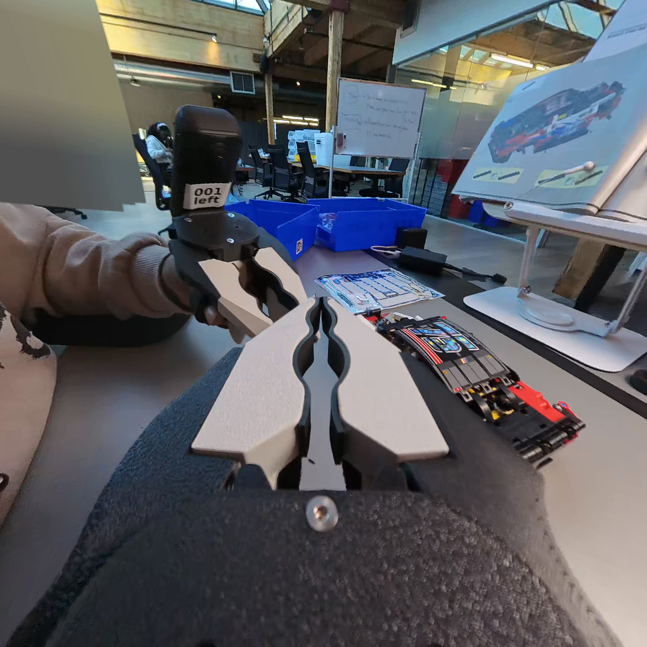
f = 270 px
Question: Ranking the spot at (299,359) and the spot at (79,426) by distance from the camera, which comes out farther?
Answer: the spot at (79,426)

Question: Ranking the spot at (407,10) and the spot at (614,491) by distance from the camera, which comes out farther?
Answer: the spot at (407,10)

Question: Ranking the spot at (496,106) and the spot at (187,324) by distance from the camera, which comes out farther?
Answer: the spot at (496,106)

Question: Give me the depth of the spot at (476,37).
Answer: approx. 378.0 centimeters

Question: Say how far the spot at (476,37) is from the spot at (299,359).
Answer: approx. 584.4 centimeters

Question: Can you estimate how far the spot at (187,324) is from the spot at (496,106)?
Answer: approx. 513.5 centimeters

